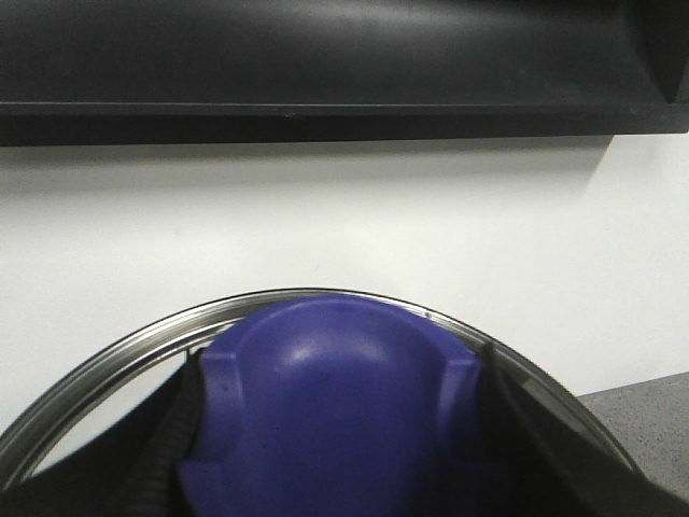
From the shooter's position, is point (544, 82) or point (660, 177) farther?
point (660, 177)

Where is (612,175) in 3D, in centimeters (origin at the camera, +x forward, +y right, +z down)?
(49.4, 24.6, -5.7)

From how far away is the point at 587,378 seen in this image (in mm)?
587

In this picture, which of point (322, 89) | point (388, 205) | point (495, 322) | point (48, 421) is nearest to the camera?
point (48, 421)

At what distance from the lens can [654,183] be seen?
20.31 inches

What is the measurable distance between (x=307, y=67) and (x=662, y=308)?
496 mm

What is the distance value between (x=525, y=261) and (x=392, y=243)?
14.2 cm

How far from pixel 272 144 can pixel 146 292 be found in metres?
0.136

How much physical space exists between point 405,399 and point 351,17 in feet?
0.908

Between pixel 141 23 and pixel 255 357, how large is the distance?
24.0 centimetres

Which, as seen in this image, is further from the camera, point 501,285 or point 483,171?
point 501,285

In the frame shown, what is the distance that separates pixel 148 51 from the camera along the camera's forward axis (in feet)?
0.927

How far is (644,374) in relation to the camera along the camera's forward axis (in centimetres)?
62.4

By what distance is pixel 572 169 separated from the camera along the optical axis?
475 mm

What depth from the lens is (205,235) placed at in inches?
14.81

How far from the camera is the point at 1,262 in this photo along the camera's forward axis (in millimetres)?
334

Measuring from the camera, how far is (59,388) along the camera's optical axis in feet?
0.508

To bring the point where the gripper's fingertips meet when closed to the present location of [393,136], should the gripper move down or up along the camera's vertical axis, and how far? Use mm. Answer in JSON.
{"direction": "up", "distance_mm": 96}

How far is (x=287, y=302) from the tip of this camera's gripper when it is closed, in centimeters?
2.3

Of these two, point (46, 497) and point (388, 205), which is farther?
point (388, 205)

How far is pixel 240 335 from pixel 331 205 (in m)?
0.296

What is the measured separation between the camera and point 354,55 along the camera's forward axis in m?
0.326

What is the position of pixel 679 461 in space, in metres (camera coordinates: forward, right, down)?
(0.507, 0.318, 0.213)

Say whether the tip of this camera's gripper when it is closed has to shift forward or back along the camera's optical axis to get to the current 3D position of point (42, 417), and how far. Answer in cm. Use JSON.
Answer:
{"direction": "forward", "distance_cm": 3.3}

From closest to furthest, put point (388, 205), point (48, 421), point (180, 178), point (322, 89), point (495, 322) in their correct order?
point (48, 421) < point (322, 89) < point (180, 178) < point (388, 205) < point (495, 322)

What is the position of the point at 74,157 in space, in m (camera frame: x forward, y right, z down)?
(0.328, -0.166, -0.049)

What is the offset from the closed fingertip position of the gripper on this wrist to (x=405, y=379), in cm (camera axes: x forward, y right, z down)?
(-0.4, 1.3, -0.3)
